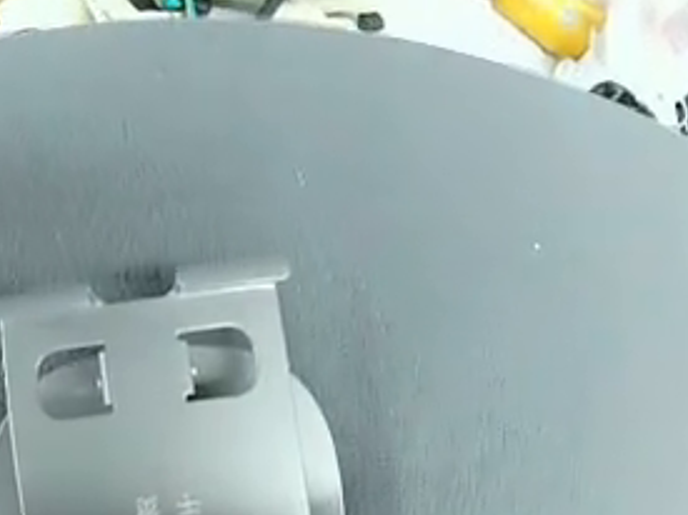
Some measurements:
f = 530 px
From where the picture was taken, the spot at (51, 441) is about 85 mm away.
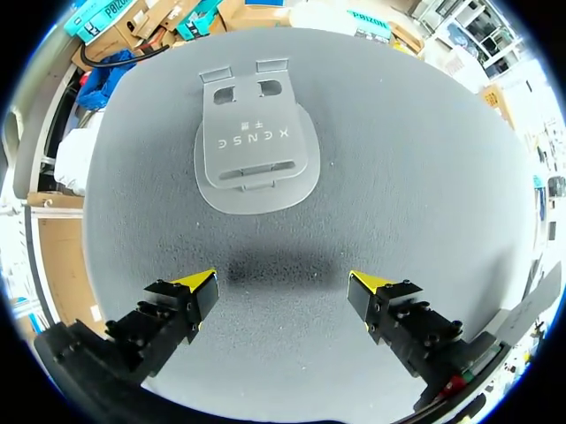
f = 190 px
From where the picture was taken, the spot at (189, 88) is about 116 mm away.
